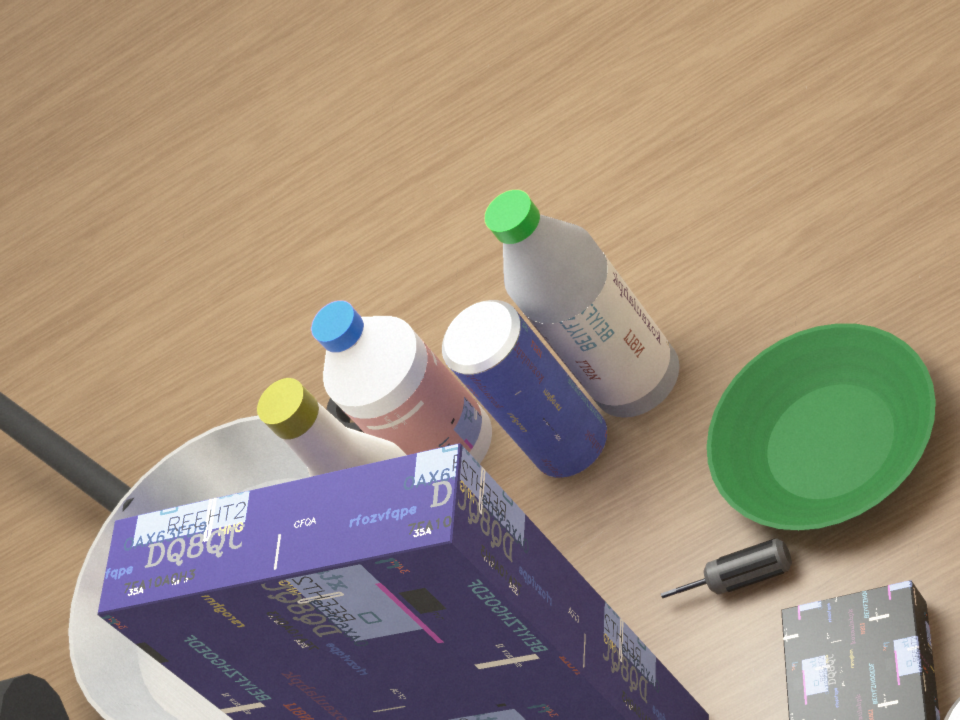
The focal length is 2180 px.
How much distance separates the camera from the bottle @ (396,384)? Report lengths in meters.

The distance between the camera and the bottle @ (396,384) comes out to 1.36 m.

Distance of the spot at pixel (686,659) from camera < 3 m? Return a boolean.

True

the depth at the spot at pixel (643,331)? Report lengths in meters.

From the viewpoint of this photo, the spot at pixel (643,331) is 1.36 m away.

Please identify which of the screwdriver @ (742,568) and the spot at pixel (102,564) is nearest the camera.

From the camera's viewpoint, the closer of the screwdriver @ (742,568) and the spot at pixel (102,564) is the screwdriver @ (742,568).

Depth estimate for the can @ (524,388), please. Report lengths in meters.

Measured from the camera, the can @ (524,388) is 1.32 m away.

